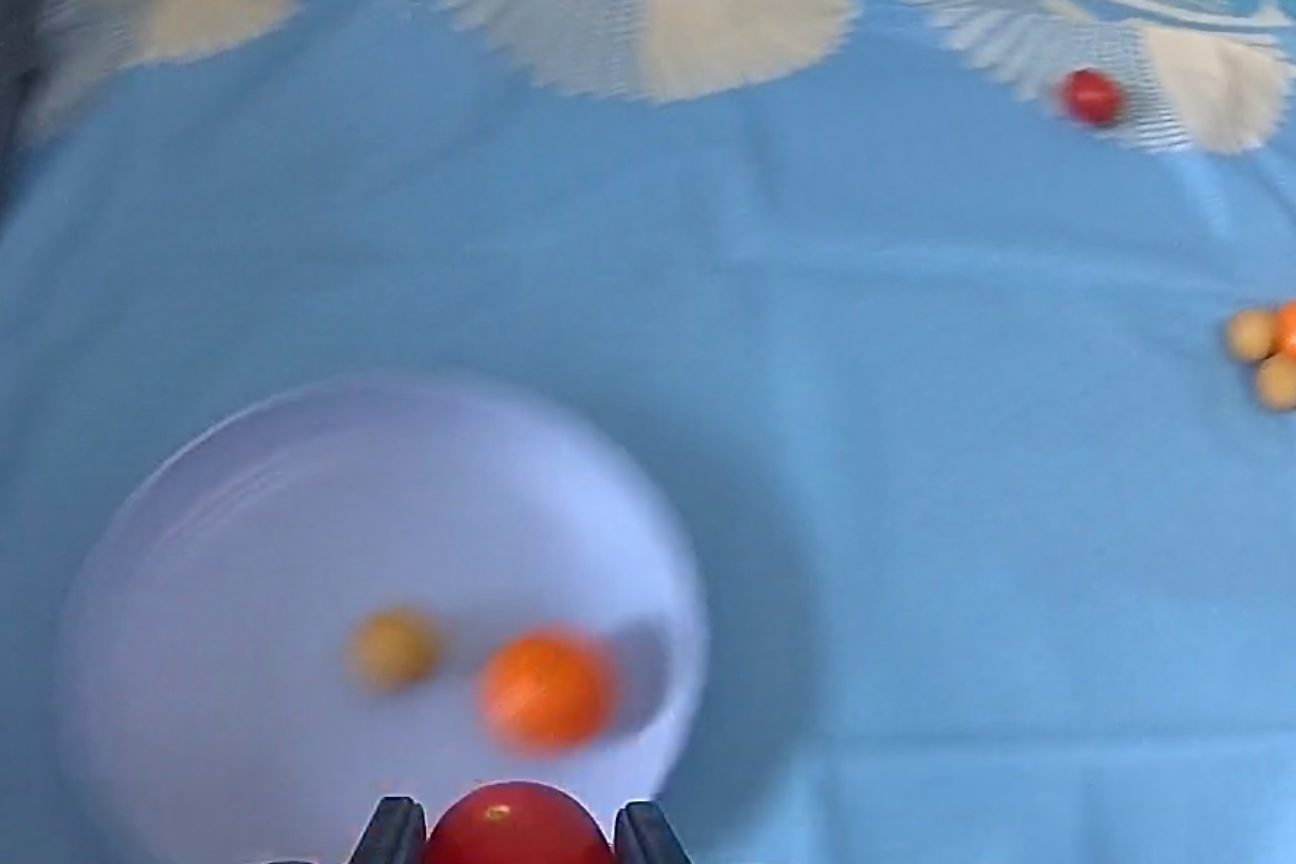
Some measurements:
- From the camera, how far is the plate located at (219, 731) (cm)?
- 33.4 cm
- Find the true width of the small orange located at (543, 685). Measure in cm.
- 4.0 cm
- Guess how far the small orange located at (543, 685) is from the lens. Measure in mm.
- 321 mm
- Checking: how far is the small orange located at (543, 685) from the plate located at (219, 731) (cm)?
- 10.5 cm
